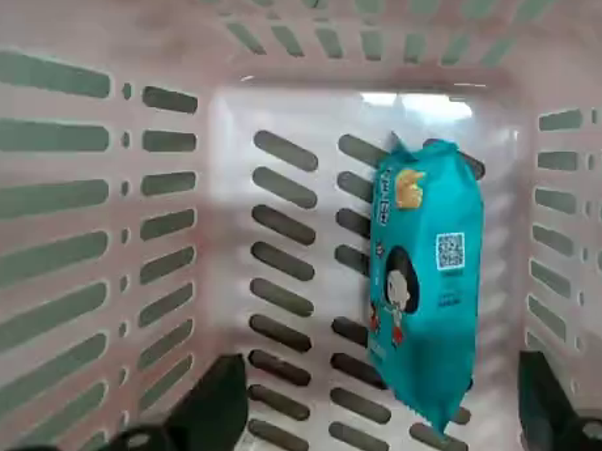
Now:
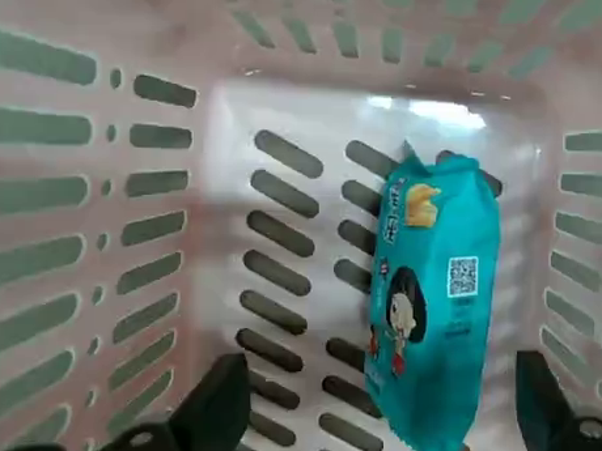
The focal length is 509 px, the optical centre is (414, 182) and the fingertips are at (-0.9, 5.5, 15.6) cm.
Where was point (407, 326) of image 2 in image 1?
[403, 299]
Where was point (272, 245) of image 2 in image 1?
[277, 235]
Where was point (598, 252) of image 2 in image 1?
[570, 221]
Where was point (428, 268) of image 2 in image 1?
[418, 245]
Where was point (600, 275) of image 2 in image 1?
[572, 240]
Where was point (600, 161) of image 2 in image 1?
[567, 138]
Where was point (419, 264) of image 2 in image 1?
[409, 242]
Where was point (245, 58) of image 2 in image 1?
[240, 65]
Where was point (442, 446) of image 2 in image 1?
[441, 406]
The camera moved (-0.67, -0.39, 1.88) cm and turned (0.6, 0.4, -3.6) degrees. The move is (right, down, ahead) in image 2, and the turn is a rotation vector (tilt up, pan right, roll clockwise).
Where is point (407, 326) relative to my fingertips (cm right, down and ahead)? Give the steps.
In image 1: (403, 299)
Lens distortion: small
Without the rotation = (403, 299) rotated by (-0.6, -0.4, 3.6) degrees = (392, 304)
Shift in y = 304 - 326 = -22 px
Pixels from centre = 304 - 182 = 122 px
Depth = (focal length × move down - pixels from centre × move ahead) / shift = (509 × (-0.39) - 122 × 1.88) / (-22) = (-198.51 - 229.36) / (-22) = -427.87 / (-22) = 19.4 cm
Right of the camera = (x - centre x) × depth / focal length = (407 - 414) × 19.4 / 509 = -0.3 cm
Down from the camera = (y - centre y) × depth / focal length = (326 - 182) × 19.4 / 509 = 5.5 cm
Offset = (right, down, depth) - fingertips = (-0.3, 5.5, 19.4) - (-0.9, 5.5, 15.6) = (0.6, 0.0, 3.8) cm
Between the fingers? no
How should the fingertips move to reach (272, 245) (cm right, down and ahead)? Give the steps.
In image 1: (277, 235)
Lens distortion: small
Without the rotation = (277, 235) rotated by (-0.6, -0.4, 3.6) degrees = (270, 232)
Shift in y = 232 - 245 = -13 px
Pixels from centre = 232 - 182 = 50 px
Depth = (focal length × move down - pixels from centre × move ahead) / shift = (509 × (-0.39) - 50 × 1.88) / (-13) = (-198.51 - 94) / (-13) = -292.51 / (-13) = 22.5 cm
Right of the camera = (x - centre x) × depth / focal length = (272 - 414) × 22.5 / 509 = -6.3 cm
Down from the camera = (y - centre y) × depth / focal length = (245 - 182) × 22.5 / 509 = 2.8 cm
Offset = (right, down, depth) - fingertips = (-6.3, 2.8, 22.5) - (-0.9, 5.5, 15.6) = (-5.4, -2.7, 6.9) cm
Between the fingers? no
